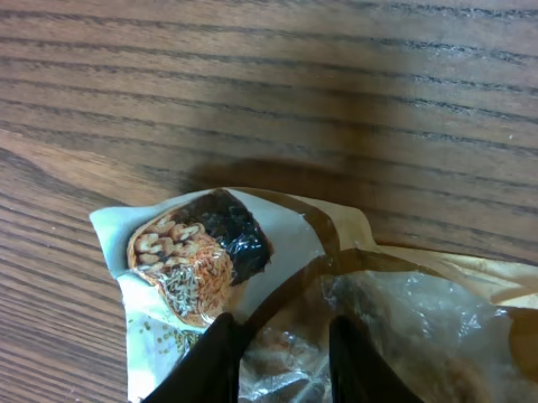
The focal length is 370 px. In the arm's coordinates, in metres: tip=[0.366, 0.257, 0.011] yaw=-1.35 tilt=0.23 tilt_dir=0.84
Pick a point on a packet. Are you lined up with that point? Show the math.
Packet: pixel (492, 330)
Going straight down, the gripper lands at: (292, 333)
Error right in the image: about 0.053 m
Error up in the image: about -0.002 m
Image right, in the arm's axes = (cos(yaw), sin(yaw)) = (cos(-1.35), sin(-1.35)) = (0.219, -0.976)
Image up, in the arm's axes = (-sin(yaw), cos(yaw)) = (0.976, 0.219)
Move = error right * image right + error up * image up = 0.053 * (0.219, -0.976) + (-0.002) * (0.976, 0.219) = (0.010, -0.052) m
Target = tip + move = (0.366, 0.257) + (0.010, -0.052) = (0.376, 0.205) m
Length of the move = sqrt(0.010^2 + (-0.052)^2) = 0.053 m
Lined up (within 0.02 m)? 0.053 >= 0.02, so no
